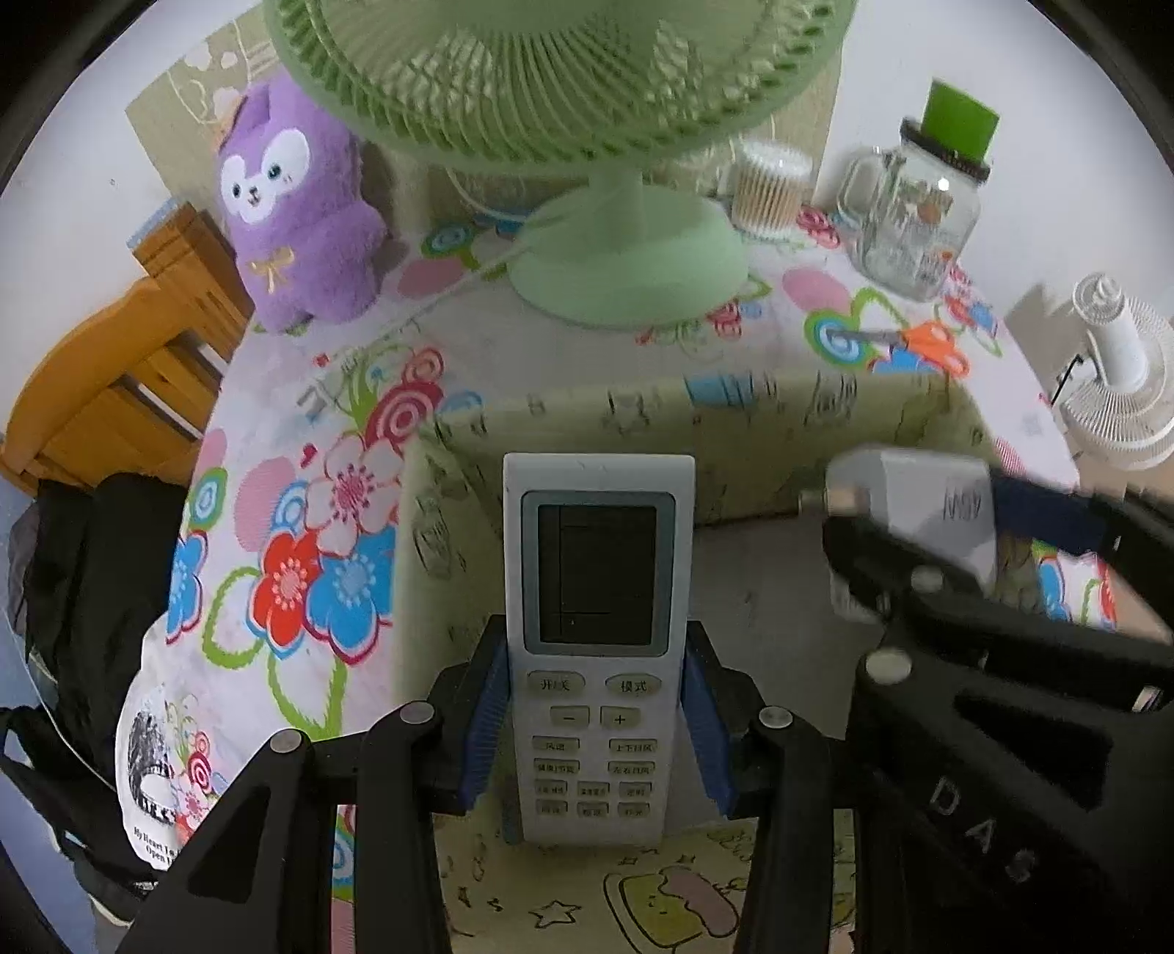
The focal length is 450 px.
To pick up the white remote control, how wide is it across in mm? 43
